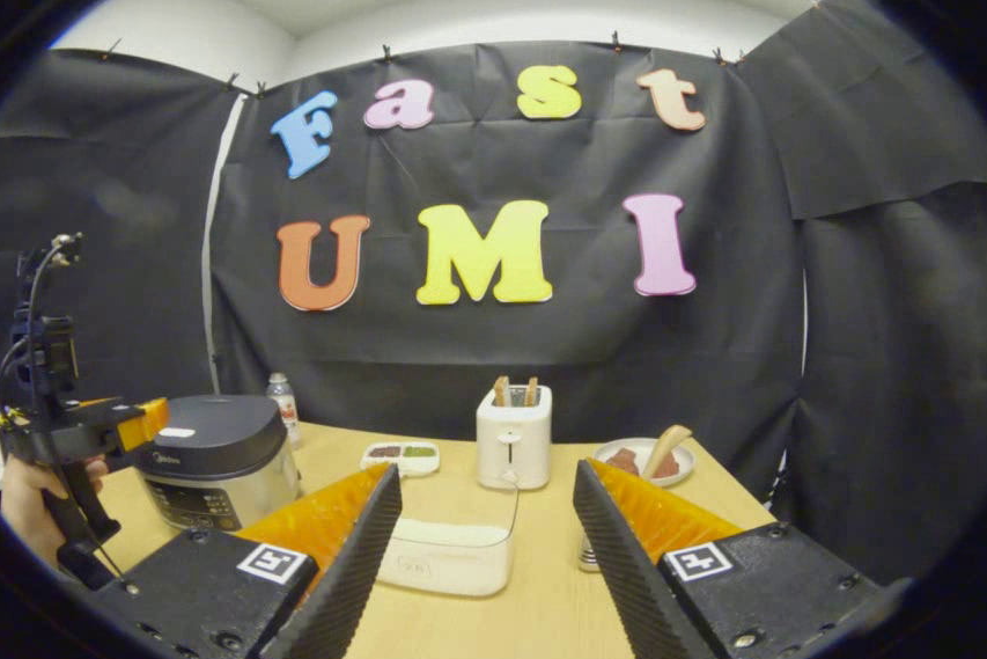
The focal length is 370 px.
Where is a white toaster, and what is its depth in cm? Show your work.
Location: (509, 426)
Edges: (477, 437), (550, 437)
Span in the image = 550 - 477 = 73 px
Real span ≈ 12.1 cm
Distance from the camera = focal length × real span / span in the image = 370 × 12.1 / 73 = 61.3 cm
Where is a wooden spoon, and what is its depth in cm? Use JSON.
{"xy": [675, 434], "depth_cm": 39.6}
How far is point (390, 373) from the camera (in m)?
0.941
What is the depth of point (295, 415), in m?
0.724
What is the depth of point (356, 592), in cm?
7.5
